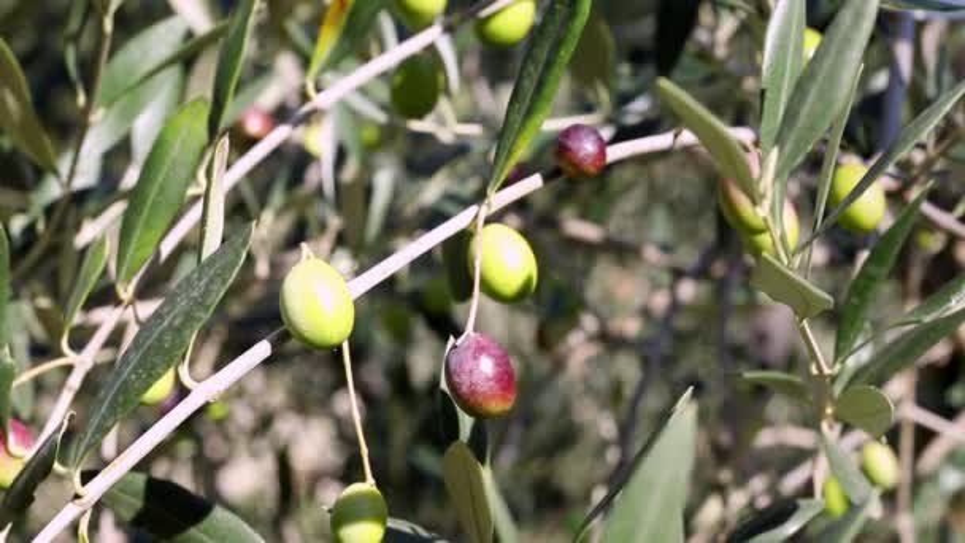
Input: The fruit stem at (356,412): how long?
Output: At full length, the fruit stem at (356,412) measures close to 3.1 centimeters.
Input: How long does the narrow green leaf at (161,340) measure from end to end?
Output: Along its longest axis, the narrow green leaf at (161,340) measures 6.3 centimeters.
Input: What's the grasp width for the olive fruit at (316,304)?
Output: The breadth of the olive fruit at (316,304) is about 1.5 centimeters.
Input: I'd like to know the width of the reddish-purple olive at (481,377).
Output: The span of the reddish-purple olive at (481,377) from edge to edge is 1.4 centimeters.
